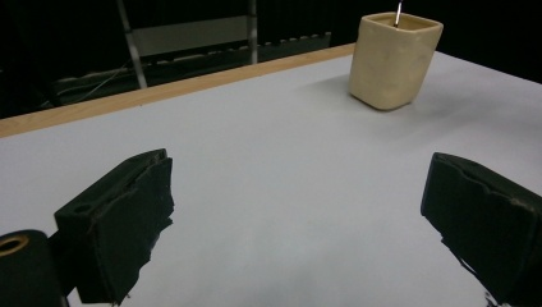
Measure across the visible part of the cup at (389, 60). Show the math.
True span ≈ 10.1 cm
Edge pixels: (354, 52), (427, 70)
Apparent span = √((427 - 354)² + (70 - 52)²) = 75 px
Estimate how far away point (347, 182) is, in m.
0.282
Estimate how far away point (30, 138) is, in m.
0.325
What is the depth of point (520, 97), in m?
0.440
